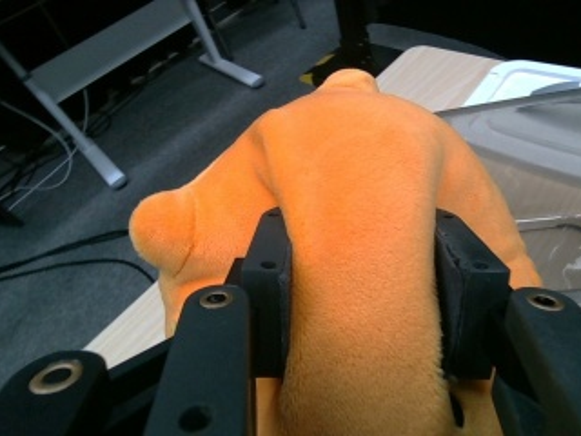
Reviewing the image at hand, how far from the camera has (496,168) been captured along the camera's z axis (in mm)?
405

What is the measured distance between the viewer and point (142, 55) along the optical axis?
2.164m

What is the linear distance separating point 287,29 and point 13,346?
6.071 ft

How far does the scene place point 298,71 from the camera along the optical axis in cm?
182.7

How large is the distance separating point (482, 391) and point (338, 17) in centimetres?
170.7

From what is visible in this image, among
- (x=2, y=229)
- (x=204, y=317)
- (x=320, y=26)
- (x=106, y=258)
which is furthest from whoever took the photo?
(x=320, y=26)

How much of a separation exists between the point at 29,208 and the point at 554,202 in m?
1.929

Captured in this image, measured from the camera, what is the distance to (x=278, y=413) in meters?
0.077

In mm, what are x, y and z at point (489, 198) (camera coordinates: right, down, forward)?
(63, -6, 119)

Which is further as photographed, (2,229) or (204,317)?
(2,229)

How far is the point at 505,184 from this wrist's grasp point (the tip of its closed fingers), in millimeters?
345

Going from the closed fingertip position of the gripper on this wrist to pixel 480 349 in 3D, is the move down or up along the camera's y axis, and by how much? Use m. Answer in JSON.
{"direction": "down", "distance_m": 0.019}

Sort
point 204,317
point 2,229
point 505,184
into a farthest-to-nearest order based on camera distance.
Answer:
point 2,229 → point 505,184 → point 204,317

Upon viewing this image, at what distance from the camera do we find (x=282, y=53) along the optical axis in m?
1.981

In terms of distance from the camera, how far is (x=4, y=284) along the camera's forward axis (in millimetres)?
1482

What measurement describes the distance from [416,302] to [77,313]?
1.438m

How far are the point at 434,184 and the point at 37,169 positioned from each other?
7.218 ft

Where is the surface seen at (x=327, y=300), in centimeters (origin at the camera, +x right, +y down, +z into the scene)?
(0.8, 1.7, 8.0)

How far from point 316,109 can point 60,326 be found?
4.667 feet

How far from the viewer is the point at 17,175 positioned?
6.349 ft

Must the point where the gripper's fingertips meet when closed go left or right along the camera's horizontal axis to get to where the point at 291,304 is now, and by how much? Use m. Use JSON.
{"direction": "left", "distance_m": 0.019}

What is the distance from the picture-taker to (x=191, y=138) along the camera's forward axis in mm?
1726

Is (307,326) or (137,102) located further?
(137,102)

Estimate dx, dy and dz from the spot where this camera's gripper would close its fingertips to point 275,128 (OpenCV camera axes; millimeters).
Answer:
(-24, -33, 5)

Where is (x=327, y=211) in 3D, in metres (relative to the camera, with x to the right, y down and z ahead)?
(0.009, -0.001, 0.090)

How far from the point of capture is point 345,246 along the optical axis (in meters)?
0.085

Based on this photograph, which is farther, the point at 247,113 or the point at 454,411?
the point at 247,113
